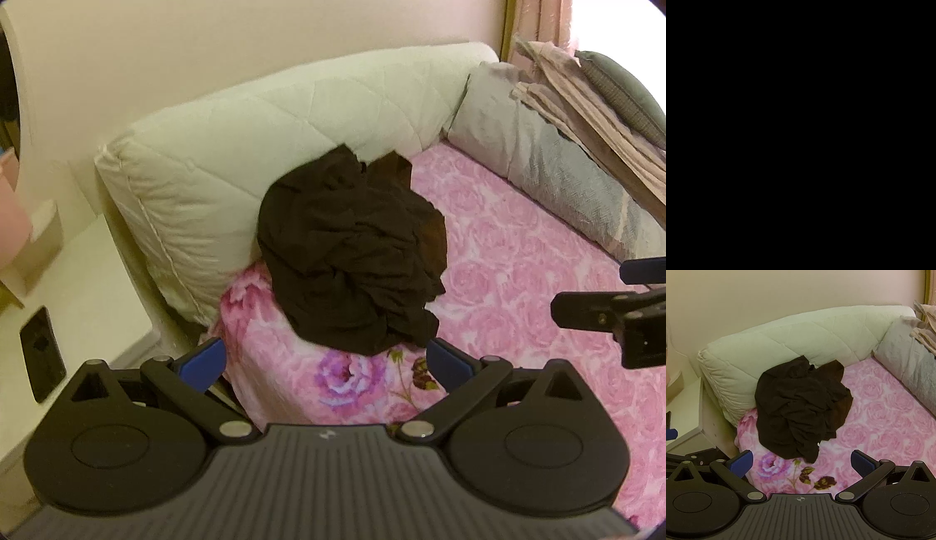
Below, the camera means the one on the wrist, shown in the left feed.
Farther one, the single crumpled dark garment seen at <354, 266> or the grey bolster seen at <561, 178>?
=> Probably the grey bolster.
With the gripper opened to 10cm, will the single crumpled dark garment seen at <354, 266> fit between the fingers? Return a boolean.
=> false
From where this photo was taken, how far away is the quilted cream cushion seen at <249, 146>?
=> It's 44.5cm away.
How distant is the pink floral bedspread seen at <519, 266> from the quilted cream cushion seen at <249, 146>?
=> Just about 54.2cm.
